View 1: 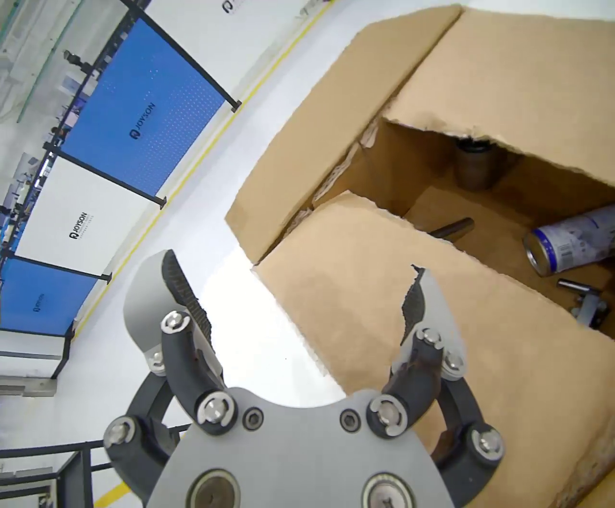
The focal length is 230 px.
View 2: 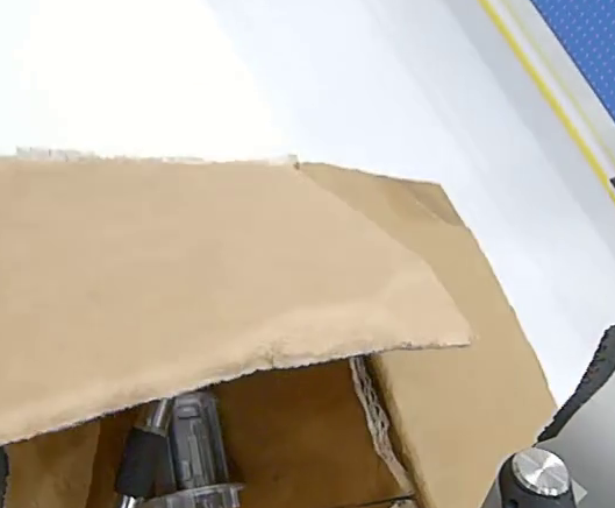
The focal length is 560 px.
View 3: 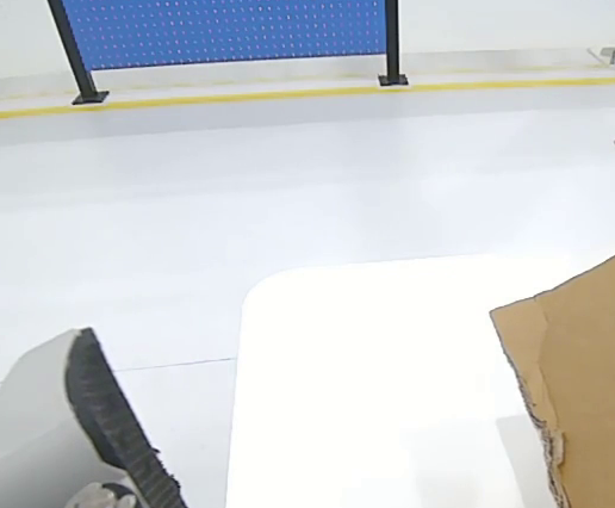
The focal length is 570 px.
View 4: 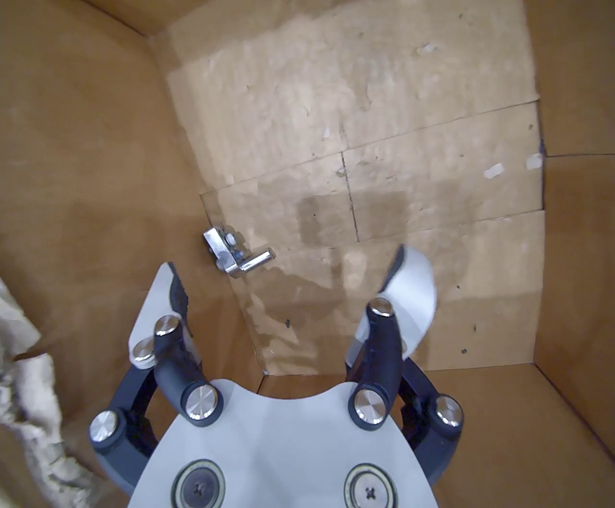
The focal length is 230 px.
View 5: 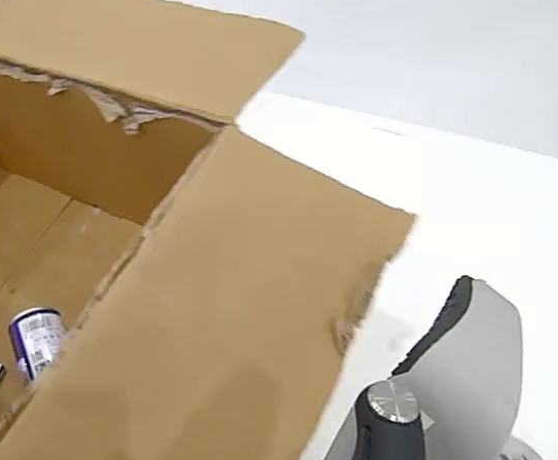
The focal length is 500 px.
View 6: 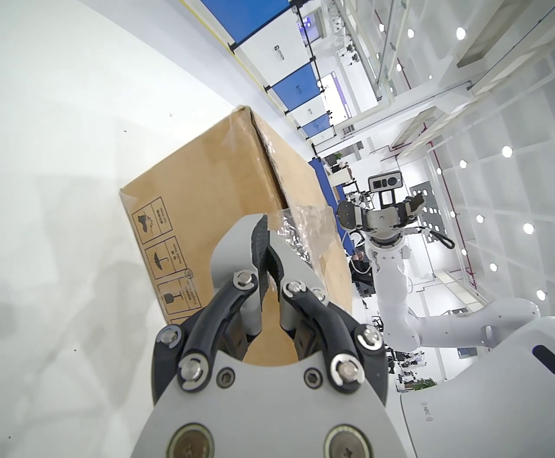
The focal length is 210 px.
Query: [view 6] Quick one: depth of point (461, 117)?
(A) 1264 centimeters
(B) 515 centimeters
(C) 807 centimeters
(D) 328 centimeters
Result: B
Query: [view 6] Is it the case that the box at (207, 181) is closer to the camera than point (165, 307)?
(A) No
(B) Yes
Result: B
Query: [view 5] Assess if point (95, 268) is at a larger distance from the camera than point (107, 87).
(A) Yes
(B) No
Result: A
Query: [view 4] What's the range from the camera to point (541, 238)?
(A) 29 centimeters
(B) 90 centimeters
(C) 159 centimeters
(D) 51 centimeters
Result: A
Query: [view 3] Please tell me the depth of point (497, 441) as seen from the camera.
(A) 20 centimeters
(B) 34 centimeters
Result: B
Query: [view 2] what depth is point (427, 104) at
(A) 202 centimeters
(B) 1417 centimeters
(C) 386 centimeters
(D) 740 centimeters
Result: A
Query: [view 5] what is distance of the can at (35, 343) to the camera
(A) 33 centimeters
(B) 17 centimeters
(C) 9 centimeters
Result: A
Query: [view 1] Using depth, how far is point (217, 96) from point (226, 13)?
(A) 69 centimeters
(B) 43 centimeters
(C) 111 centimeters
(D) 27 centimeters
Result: A
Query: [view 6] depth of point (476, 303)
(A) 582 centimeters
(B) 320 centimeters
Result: A
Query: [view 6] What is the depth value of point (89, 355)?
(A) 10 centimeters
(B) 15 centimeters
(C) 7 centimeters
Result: B
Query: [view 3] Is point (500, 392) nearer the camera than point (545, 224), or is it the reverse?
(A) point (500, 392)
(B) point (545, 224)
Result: A
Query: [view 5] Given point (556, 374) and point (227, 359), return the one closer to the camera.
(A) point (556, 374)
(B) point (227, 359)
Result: B
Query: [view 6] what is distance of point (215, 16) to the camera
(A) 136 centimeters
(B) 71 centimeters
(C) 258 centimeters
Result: C
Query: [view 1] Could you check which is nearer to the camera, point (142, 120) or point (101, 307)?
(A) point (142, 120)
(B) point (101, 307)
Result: A
